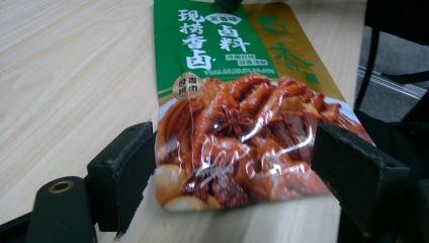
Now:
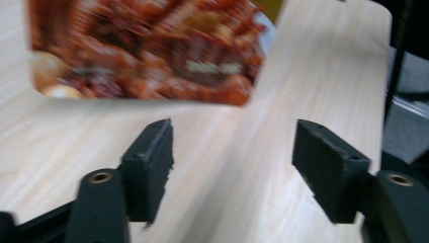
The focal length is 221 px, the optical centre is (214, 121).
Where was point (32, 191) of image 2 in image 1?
[19, 132]
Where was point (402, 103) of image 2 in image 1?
[393, 86]
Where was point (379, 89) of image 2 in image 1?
[355, 45]
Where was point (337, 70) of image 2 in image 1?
[315, 29]
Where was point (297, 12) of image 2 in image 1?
out of view
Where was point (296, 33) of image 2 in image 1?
out of view
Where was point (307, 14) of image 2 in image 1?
out of view
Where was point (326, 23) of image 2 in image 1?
out of view
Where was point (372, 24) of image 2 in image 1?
out of view
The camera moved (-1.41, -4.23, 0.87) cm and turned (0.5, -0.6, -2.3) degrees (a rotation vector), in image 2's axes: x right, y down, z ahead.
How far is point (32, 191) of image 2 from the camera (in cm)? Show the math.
Same point in image 1: (19, 132)
Lens distortion: small
Without the rotation = (19, 132) rotated by (-0.5, 0.6, 2.3) degrees = (23, 126)
Shift in y = 126 − 191 = -65 px
Pixels from centre = 126 − 121 = 5 px
Depth = (focal length × move down − pixels from centre × move ahead) / shift = (221 × (-4.23) − 5 × 0.87) / (-65) = (-934.83 − 4.35) / (-65) = -939.18 / (-65) = 14.4 cm
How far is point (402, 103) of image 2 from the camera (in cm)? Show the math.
Same point in image 1: (393, 86)
Lens distortion: small
Without the rotation = (393, 86) rotated by (-0.5, 0.6, 2.3) degrees = (398, 95)
Shift in y = 95 − 103 = -8 px, too small to triangulate
Depth ≈ 109.0 cm
